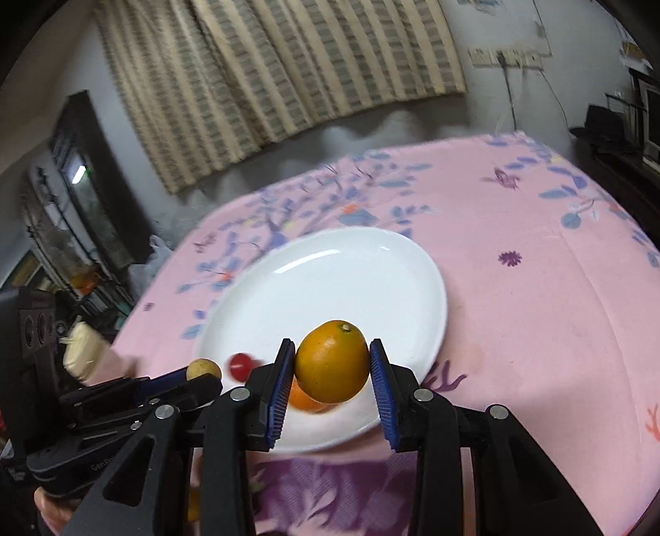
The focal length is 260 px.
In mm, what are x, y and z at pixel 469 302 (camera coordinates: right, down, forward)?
(125, 30, 206)

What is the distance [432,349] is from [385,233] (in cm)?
15.2

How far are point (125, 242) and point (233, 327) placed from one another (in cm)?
149.1

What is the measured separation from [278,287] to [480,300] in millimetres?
228

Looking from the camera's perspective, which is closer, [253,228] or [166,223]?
[253,228]

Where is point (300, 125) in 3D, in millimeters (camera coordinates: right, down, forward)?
(-104, -511, 819)

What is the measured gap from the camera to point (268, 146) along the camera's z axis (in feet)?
3.281

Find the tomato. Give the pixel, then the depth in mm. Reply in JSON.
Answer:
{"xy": [241, 366], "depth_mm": 210}

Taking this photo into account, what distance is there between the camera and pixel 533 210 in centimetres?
24.9

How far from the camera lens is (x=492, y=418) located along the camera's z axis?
0.058 m

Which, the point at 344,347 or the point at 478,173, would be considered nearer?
the point at 344,347

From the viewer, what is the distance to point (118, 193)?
1122mm

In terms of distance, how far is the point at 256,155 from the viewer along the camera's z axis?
3.395ft

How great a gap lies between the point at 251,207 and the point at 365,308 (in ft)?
1.494

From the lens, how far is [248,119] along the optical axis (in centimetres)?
79.9

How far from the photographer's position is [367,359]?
11.1cm

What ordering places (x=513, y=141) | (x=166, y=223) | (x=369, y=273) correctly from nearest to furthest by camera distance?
(x=369, y=273), (x=513, y=141), (x=166, y=223)

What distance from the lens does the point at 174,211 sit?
4.280 ft

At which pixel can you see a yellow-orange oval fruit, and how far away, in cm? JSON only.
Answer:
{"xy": [332, 366], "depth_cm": 10.2}

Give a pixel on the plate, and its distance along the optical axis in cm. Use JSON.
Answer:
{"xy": [331, 280], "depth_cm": 29.0}
